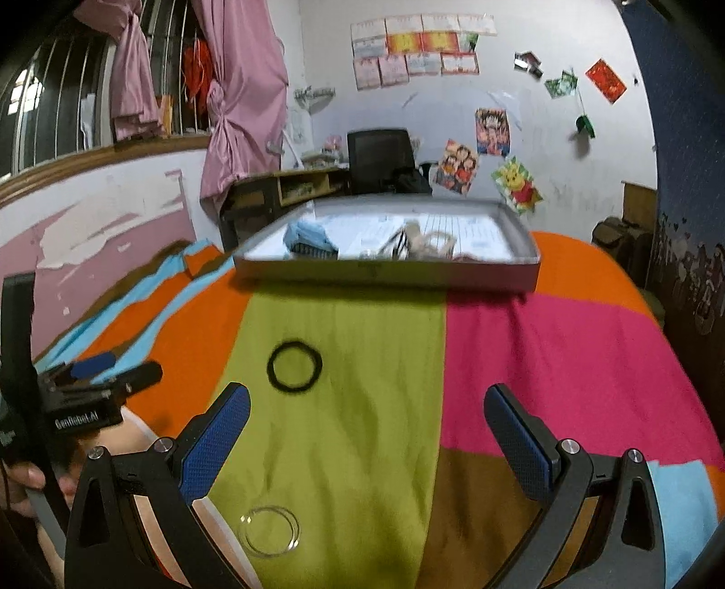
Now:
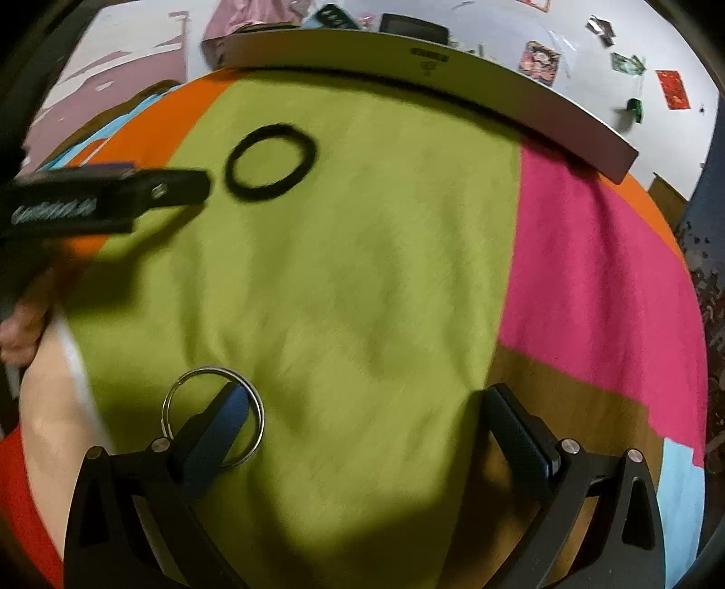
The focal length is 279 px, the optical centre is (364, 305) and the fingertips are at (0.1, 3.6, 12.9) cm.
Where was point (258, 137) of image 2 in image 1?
[281, 350]
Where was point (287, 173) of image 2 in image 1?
[309, 375]
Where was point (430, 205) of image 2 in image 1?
[389, 378]
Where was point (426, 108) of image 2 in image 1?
[379, 303]
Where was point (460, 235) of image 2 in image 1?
[408, 393]
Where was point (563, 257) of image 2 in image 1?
[477, 383]
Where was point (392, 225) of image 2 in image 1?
[370, 399]
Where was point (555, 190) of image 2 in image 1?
[473, 333]
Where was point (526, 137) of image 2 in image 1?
[451, 294]
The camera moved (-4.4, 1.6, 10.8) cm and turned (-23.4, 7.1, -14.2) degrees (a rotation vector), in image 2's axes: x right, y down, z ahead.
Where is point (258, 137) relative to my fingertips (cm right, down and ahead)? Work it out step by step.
Same point in image 1: (281, 350)
Lens distortion: too large to triangulate
Depth ≈ 13.7 cm
Right of the camera ≈ -6.4 cm
Down from the camera ≈ -10.1 cm
From the fingertips = (right, down, depth) − fingertips = (-6.4, -10.1, 13.7) − (0.1, 3.6, 12.9) = (-6.5, -13.7, 0.8) cm
Between the fingers? no
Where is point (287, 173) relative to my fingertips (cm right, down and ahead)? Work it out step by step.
Same point in image 1: (309, 375)
Lens distortion: too large to triangulate
Depth ≈ 13.4 cm
Right of the camera ≈ -4.2 cm
Down from the camera ≈ -7.1 cm
From the fingertips = (right, down, depth) − fingertips = (-4.2, -7.1, 13.4) − (0.1, 3.6, 12.9) = (-4.3, -10.7, 0.5) cm
Between the fingers? no
